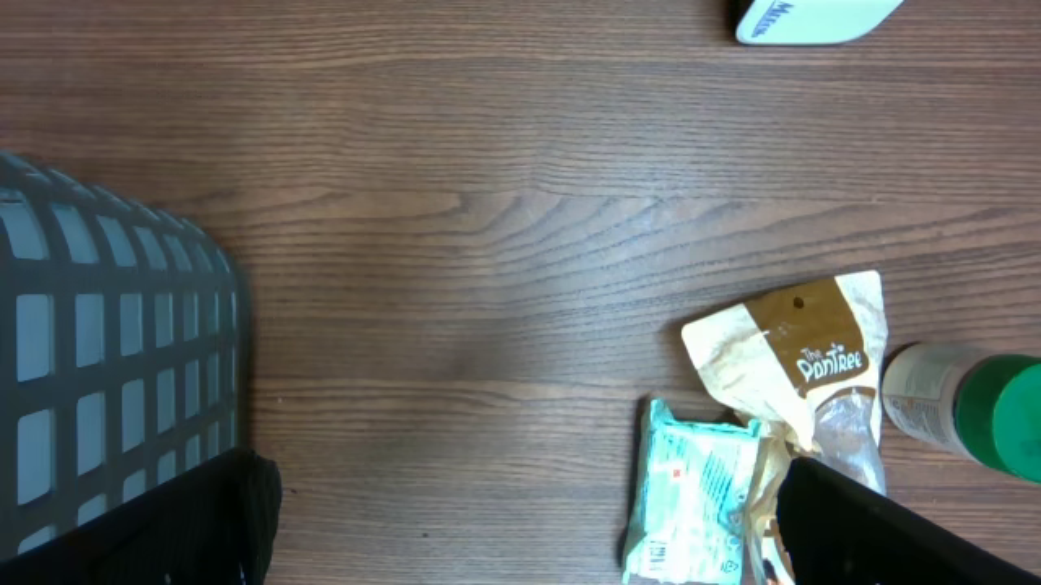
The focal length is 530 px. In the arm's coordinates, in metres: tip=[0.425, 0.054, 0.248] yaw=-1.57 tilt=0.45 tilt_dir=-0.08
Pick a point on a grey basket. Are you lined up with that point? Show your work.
Grey basket: at (98, 374)
Spot straight below the gripper: (505, 343)
Offset right in the image: about -0.144 m
Offset up in the image: about 0.003 m
Image right, in the arm's axes = (cos(yaw), sin(yaw)) = (cos(-1.57), sin(-1.57)) = (0.001, -1.000)
Image up, in the arm's axes = (-sin(yaw), cos(yaw)) = (1.000, 0.001)
Move = offset right * image right + offset up * image up = -0.144 * (0.001, -1.000) + 0.003 * (1.000, 0.001) = (0.003, 0.144) m
New position = tip + move = (0.425, 0.054) + (0.003, 0.144) = (0.428, 0.198) m
Distance to move = sqrt(0.003^2 + 0.144^2) = 0.144 m
Lined up (within 0.02 m)? 0.144 >= 0.02, so no
